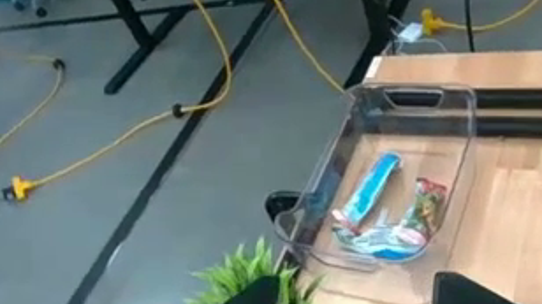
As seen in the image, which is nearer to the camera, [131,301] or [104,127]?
[131,301]

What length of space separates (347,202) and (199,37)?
2.61m

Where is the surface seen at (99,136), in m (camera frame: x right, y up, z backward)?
(-0.827, 0.071, -2.803)

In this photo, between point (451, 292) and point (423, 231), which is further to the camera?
point (423, 231)

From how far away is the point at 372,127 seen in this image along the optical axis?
0.81m

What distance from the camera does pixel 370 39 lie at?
2.58 meters

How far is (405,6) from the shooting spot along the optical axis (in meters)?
2.71

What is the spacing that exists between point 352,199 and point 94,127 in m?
2.38

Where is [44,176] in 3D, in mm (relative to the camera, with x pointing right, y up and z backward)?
(-1057, -120, -2704)

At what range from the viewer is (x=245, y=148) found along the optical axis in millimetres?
2320

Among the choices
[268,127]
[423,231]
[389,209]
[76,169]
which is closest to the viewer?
[423,231]

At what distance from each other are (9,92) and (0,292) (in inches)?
67.29

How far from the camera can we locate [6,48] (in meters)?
4.08

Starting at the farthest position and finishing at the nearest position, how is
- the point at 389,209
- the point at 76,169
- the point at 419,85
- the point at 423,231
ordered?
the point at 76,169, the point at 419,85, the point at 389,209, the point at 423,231

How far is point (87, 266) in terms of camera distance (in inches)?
83.83

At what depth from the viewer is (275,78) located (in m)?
2.62

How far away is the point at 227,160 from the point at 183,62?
93.1 centimetres

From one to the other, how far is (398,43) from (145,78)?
1.36m

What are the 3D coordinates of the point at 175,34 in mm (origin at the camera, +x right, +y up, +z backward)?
(-541, 662, -3329)

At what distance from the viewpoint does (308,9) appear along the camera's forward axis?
2.98 metres

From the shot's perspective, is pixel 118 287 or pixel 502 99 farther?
pixel 118 287

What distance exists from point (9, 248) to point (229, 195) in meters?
1.00

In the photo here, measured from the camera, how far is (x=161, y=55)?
3.20 m
